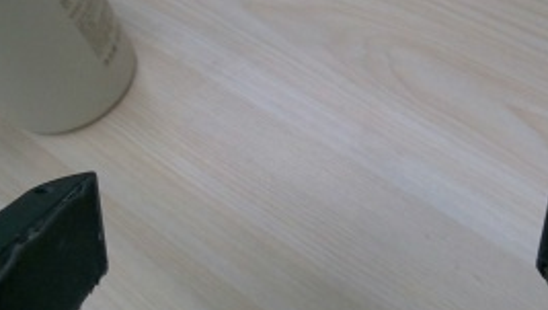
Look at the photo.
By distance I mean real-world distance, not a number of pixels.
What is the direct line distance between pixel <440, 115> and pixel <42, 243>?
Close to 19.6 centimeters.
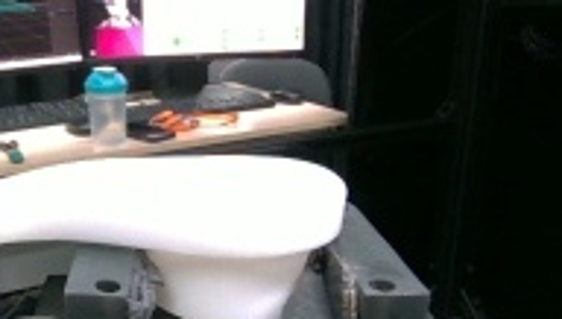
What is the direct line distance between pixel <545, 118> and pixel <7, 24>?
Close to 124.4 centimeters.
